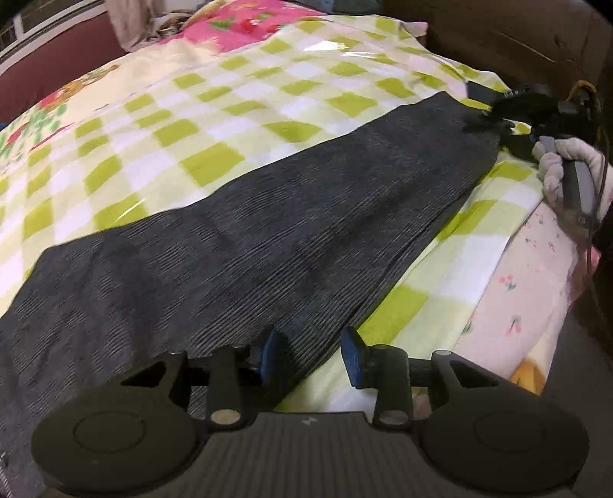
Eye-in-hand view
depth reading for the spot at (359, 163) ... 24.7 cm.
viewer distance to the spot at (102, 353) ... 14.7 cm.
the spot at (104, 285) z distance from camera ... 18.0 cm.
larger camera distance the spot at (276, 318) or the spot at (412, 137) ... The spot at (412, 137).
